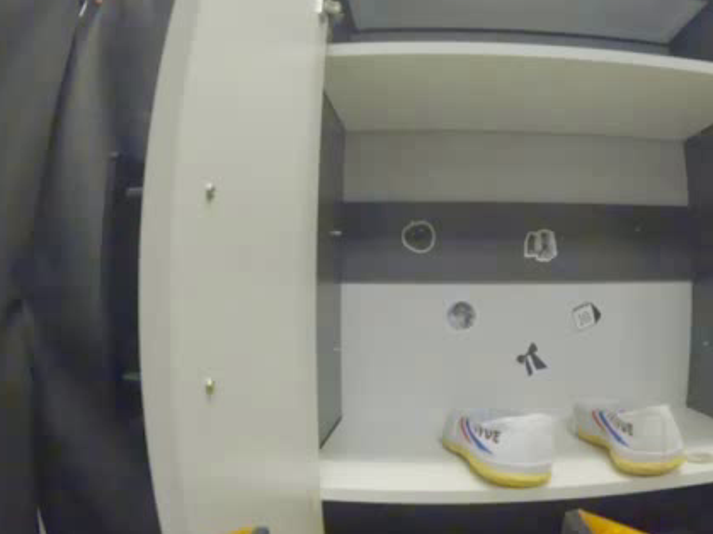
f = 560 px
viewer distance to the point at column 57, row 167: 112.9 cm.
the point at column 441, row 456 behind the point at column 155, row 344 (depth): 41.0 cm.
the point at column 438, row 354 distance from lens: 78.7 cm.
